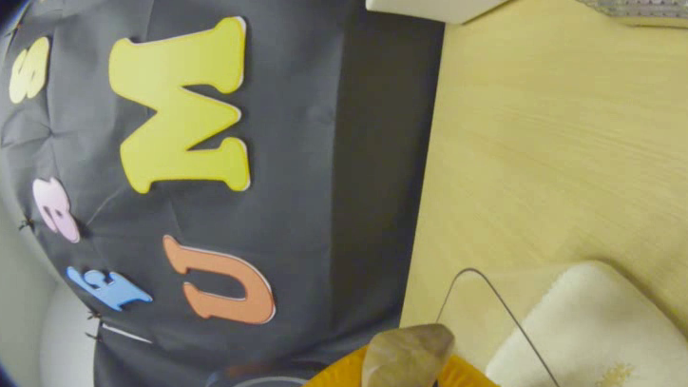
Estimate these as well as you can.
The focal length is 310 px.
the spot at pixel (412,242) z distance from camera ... 711mm
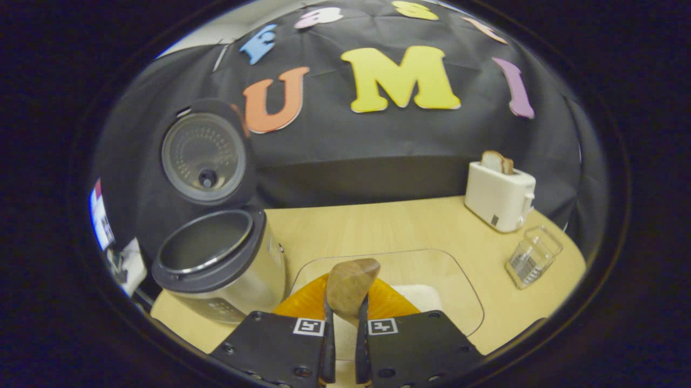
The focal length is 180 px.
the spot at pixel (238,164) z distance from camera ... 290mm
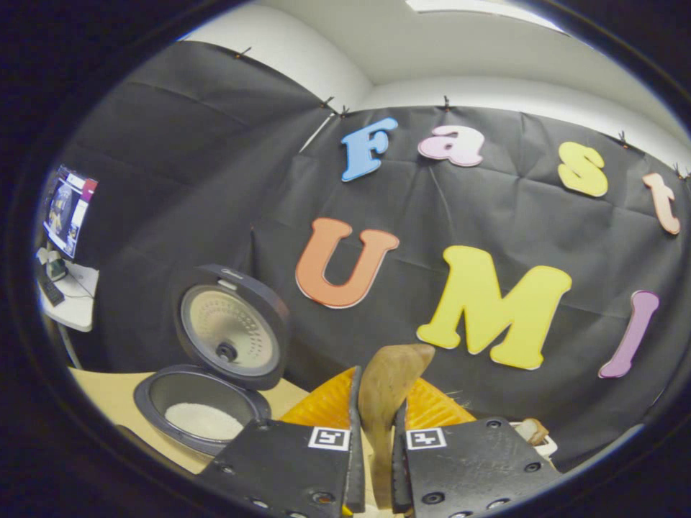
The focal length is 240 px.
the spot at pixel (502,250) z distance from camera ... 501mm
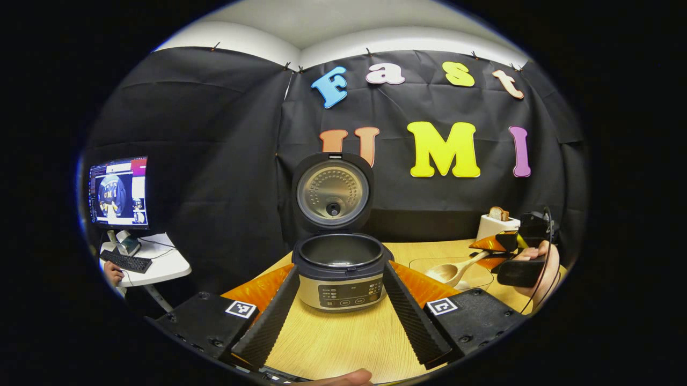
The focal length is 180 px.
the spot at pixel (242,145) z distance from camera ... 768mm
